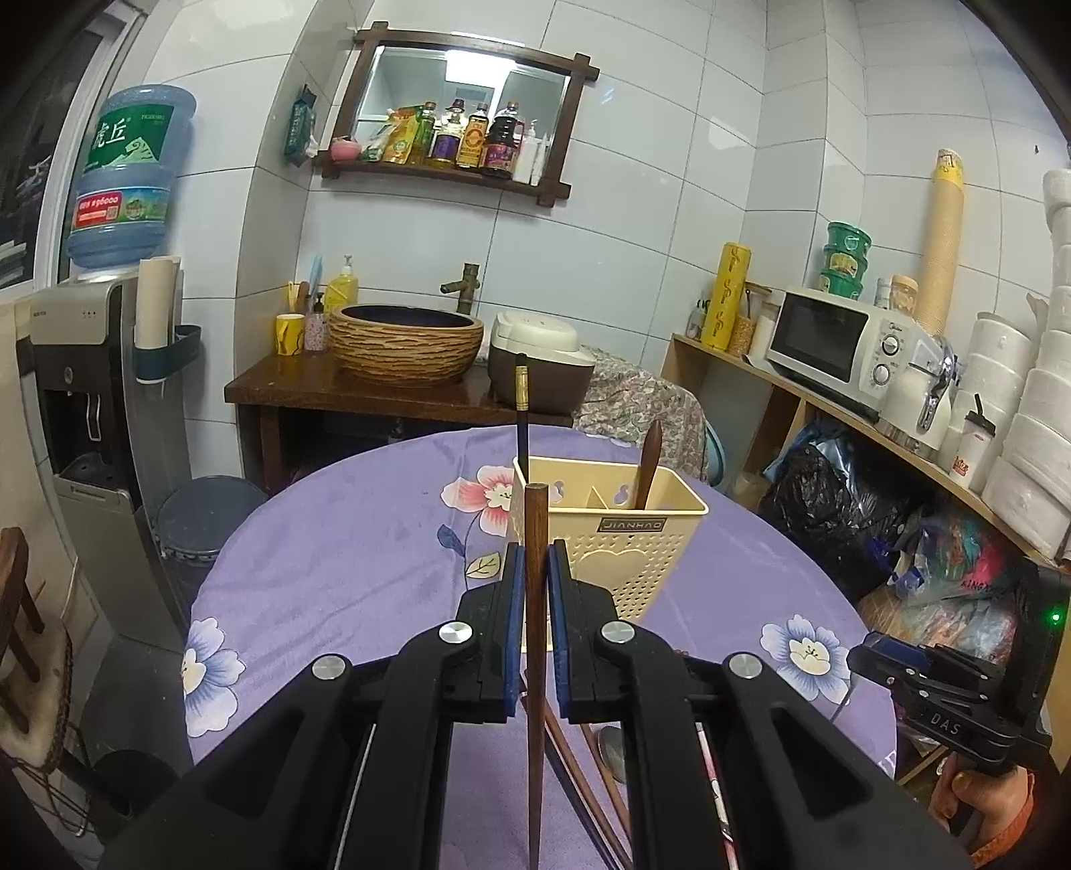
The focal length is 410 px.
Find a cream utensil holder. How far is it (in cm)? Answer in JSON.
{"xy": [622, 551], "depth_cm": 28.7}
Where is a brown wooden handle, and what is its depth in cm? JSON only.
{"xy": [652, 445], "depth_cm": 32.7}
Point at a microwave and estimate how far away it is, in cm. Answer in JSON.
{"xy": [845, 349], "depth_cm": 78.7}
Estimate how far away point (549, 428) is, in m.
0.732
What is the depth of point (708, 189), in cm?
116.9
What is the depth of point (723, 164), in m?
1.130
